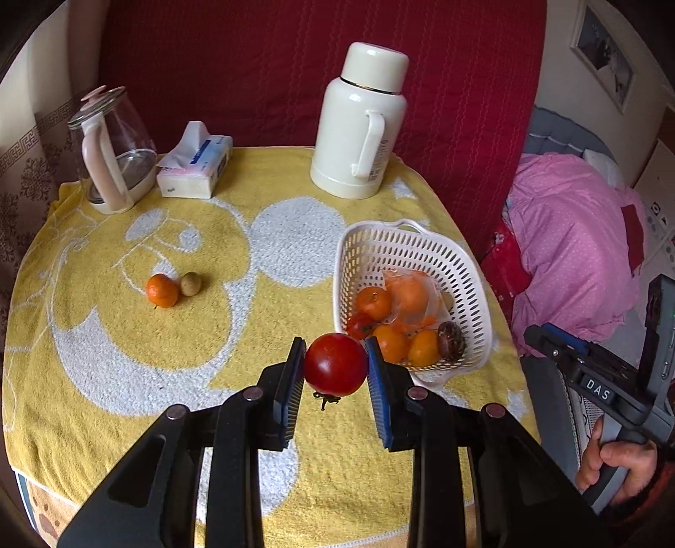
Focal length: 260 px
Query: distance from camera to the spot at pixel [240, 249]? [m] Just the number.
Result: 0.305
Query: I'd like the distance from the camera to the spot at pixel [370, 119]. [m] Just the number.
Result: 0.274
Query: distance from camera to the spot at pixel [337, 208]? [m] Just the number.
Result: 0.382
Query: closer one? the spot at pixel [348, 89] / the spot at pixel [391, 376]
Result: spot at pixel [391, 376]
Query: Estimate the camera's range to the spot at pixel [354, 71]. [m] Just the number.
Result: 0.259
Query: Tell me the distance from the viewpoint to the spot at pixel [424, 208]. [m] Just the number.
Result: 0.429
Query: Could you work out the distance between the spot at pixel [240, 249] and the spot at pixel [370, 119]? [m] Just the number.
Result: 0.228
